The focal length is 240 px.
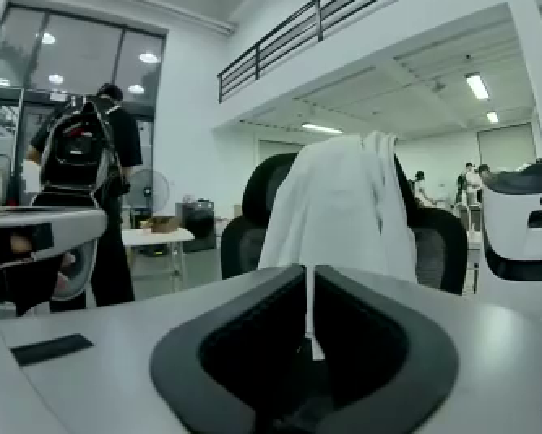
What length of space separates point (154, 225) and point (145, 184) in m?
2.570

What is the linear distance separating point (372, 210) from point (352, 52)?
8.479 feet

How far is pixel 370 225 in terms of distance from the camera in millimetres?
377

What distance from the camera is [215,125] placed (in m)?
4.589

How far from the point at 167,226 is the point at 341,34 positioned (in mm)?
2648

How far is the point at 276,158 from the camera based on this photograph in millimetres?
551

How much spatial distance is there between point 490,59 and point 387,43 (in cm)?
187.1

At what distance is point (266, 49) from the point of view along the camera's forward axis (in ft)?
11.332

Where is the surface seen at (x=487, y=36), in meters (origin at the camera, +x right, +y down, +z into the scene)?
(2.517, -1.946, 1.627)

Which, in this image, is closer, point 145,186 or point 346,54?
point 346,54

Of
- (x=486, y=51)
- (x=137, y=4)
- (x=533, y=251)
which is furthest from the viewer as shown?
(x=137, y=4)

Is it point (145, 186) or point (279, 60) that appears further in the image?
point (145, 186)

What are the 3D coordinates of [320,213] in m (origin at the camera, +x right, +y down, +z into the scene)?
(0.083, -0.004, 0.417)

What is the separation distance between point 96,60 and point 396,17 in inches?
190.20

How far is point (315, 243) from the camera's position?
417mm

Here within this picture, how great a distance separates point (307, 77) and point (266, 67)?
1156 millimetres

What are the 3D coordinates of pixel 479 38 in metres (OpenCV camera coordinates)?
(2.427, -1.942, 1.689)

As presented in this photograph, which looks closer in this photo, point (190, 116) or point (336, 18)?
point (336, 18)

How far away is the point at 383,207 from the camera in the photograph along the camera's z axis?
14.73 inches

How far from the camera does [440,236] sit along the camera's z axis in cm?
39.7

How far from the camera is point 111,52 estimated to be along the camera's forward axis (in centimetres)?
351.7

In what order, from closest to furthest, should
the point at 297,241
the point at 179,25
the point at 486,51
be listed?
the point at 297,241
the point at 486,51
the point at 179,25

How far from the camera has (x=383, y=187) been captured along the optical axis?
0.376 metres
